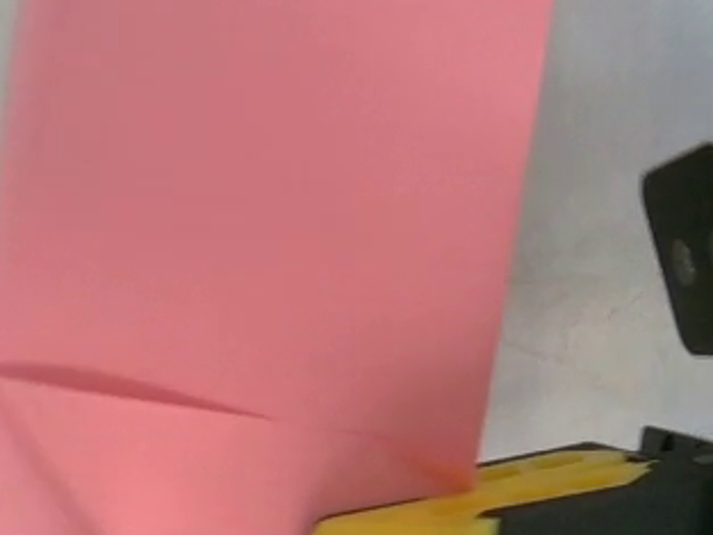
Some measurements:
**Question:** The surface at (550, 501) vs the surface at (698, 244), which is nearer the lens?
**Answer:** The surface at (550, 501).

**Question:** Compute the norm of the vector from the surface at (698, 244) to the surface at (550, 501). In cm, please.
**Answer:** 6.6cm.

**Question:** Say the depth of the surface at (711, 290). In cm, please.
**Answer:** 18.3cm.

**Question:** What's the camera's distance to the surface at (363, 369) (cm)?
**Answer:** 18.1cm.

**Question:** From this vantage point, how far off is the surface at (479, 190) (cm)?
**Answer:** 19.2cm.

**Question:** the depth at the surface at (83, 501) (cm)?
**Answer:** 17.1cm.

